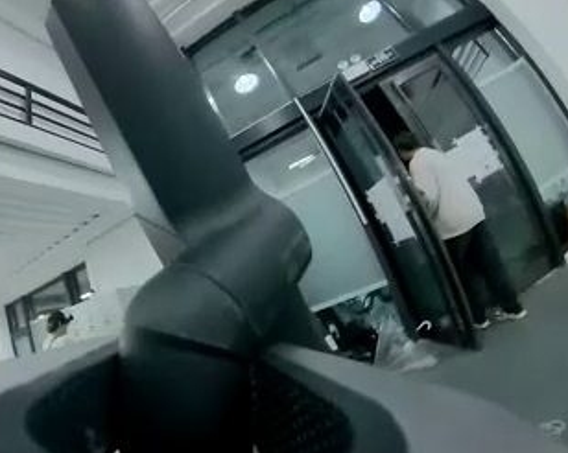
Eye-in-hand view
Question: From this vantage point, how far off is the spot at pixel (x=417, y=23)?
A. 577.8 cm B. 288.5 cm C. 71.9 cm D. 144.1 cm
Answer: B. 288.5 cm

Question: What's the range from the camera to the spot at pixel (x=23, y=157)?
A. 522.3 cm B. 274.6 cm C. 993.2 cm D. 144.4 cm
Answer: D. 144.4 cm

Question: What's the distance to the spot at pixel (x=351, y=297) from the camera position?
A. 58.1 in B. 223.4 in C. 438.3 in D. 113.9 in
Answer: D. 113.9 in

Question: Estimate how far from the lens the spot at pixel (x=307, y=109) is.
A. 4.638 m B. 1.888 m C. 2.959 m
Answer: C. 2.959 m

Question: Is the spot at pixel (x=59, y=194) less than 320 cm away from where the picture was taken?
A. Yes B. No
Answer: A. Yes

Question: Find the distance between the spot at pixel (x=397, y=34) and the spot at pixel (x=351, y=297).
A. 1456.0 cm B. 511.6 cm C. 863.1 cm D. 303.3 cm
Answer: D. 303.3 cm

